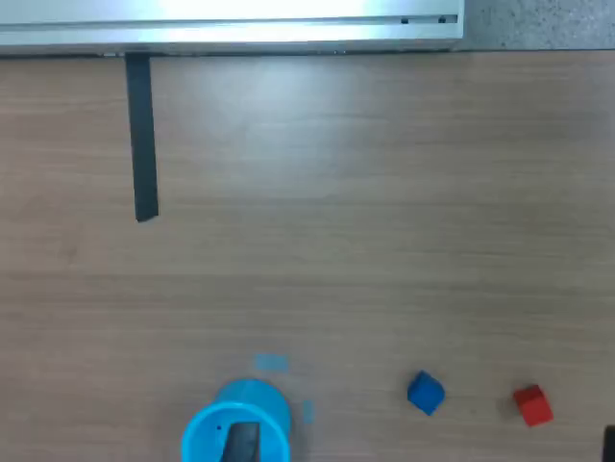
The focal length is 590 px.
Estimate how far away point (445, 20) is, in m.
0.49
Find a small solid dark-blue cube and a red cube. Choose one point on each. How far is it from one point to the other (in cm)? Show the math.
Small solid dark-blue cube: at (426, 392), depth ≈ 55.7 cm
Red cube: at (532, 403), depth ≈ 54.9 cm
Offset across the image ≈ 9.7 cm
Depth offset = 55.7 - 54.9 = 0.8 cm
Total distance = √(offset across the image² + depth offset²) = √(9.7² + 0.8²) = 9.7 cm
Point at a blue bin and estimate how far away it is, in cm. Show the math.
Pixel: (248, 399)
Edge pixels: (192, 420), (290, 420)
Apparent span = 290 - 192 = 98 px
Actual span ≈ 9.4 cm
Distance = focal length · actual span / apparent span = 590 · 9.4 / 98 = 56.6 cm
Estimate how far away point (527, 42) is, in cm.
122.8
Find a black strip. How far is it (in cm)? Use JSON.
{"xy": [137, 63], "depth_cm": 55.8}
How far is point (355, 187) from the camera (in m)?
0.56
